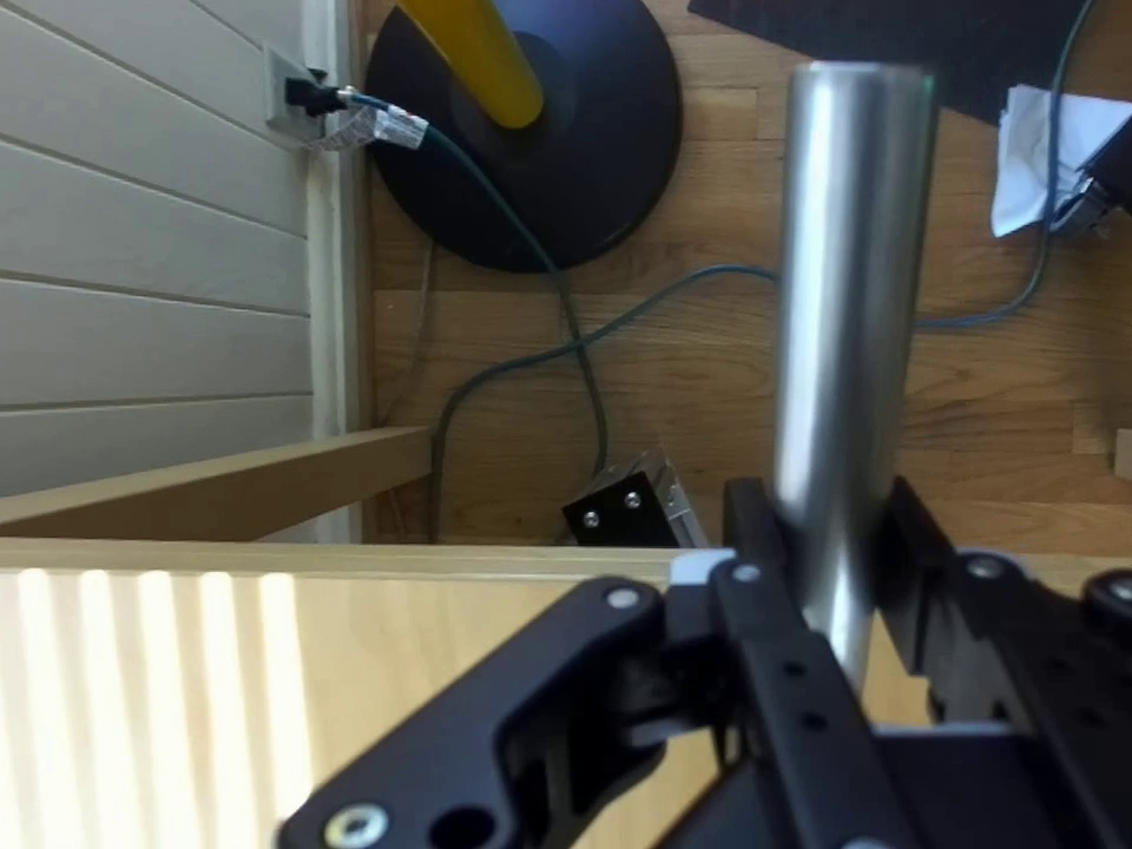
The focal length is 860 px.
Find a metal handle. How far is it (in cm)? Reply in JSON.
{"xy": [862, 119], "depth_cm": 12.9}
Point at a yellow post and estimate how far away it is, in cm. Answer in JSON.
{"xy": [505, 72], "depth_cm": 77.6}
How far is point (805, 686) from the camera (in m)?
0.095
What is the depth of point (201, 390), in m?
0.733
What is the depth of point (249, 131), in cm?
80.7
